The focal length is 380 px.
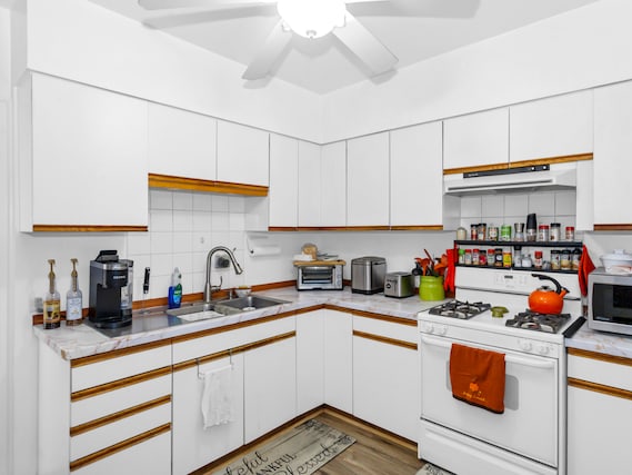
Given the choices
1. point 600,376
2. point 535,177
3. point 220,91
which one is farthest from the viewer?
point 220,91

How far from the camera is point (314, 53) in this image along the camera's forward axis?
8.42 ft

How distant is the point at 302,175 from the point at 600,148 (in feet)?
6.44

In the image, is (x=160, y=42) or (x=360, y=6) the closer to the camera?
(x=360, y=6)

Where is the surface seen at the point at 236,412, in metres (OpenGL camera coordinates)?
(-0.47, -1.03, -2.24)

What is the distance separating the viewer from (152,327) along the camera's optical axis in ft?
6.56

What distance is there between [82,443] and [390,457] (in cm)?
167

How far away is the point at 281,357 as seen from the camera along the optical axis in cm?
252

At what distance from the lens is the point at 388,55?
180cm

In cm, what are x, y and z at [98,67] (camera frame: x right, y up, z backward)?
(-113, 88, -195)

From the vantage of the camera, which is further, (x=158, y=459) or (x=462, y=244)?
(x=462, y=244)

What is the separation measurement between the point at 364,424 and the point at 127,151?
2299mm

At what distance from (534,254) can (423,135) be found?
1.06 m

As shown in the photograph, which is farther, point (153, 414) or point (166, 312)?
point (166, 312)

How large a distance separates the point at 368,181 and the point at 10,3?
7.74 ft

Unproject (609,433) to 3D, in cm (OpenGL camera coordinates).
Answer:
(130, -87, -171)

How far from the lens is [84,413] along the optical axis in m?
1.66

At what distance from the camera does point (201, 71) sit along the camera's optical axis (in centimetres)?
242

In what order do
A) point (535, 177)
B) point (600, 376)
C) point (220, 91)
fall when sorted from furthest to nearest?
1. point (220, 91)
2. point (535, 177)
3. point (600, 376)

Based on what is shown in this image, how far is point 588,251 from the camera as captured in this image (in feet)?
7.37

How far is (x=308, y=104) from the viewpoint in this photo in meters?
3.18

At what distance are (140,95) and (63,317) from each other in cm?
131

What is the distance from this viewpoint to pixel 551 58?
2137mm
